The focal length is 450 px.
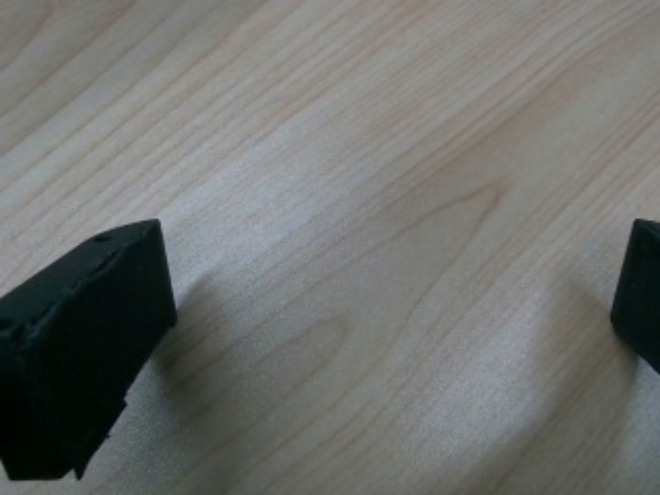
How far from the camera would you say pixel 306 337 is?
0.316ft

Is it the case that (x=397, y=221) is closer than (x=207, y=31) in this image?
Yes

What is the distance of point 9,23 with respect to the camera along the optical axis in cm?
13.5

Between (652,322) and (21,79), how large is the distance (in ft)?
0.526

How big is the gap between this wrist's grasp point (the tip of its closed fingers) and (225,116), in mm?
58

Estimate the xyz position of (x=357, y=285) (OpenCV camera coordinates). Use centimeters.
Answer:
(0.6, 0.9, 10.0)

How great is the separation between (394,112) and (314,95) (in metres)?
0.022

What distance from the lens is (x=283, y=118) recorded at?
0.118 m

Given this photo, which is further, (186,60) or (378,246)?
(186,60)

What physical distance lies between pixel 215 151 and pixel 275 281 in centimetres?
3.8

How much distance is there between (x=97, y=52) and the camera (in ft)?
0.424

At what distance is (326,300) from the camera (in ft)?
0.324

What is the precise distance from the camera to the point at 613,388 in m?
0.088

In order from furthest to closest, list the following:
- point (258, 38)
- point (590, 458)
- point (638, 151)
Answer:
point (258, 38), point (638, 151), point (590, 458)

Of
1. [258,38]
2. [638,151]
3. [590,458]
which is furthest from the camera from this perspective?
[258,38]

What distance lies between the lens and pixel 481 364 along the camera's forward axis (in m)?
0.092

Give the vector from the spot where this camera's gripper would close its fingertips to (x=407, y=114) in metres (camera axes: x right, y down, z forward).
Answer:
(0.003, -0.037, 0.006)

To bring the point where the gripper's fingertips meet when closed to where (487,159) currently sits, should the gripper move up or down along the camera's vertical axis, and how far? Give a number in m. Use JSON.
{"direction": "up", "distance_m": 0.024}

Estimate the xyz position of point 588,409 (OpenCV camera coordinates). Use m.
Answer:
(0.053, 0.033, 0.087)

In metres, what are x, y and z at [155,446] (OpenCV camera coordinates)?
(-0.034, 0.039, 0.090)

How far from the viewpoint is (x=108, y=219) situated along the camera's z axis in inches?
4.30

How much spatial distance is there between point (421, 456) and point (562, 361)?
0.117ft

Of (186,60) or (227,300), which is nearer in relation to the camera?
(227,300)

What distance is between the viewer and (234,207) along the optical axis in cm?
10.9

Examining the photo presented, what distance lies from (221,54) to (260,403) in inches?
3.69

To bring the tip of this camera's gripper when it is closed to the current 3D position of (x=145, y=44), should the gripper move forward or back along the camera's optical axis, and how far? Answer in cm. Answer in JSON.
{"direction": "forward", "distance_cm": 1.9}

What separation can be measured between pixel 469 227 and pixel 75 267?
0.259 ft
